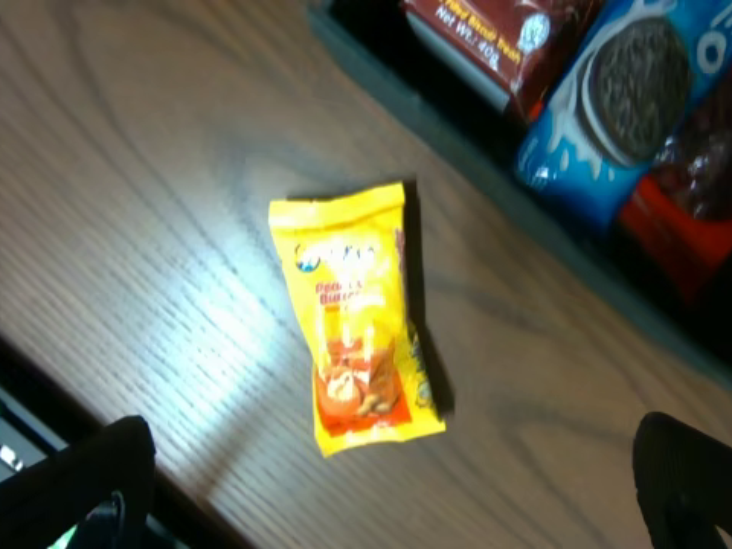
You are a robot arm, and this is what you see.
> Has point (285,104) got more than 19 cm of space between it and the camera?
Yep.
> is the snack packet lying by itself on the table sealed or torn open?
it looks sealed.
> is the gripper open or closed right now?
the gripper is open, with its fingers wide apart.
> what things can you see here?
there's a yellow snack packet on a wooden table, a dark tray holding a blue packet and some brown and red ones, and black gripper fingers at the edges.
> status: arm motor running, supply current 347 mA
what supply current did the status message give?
347 mA
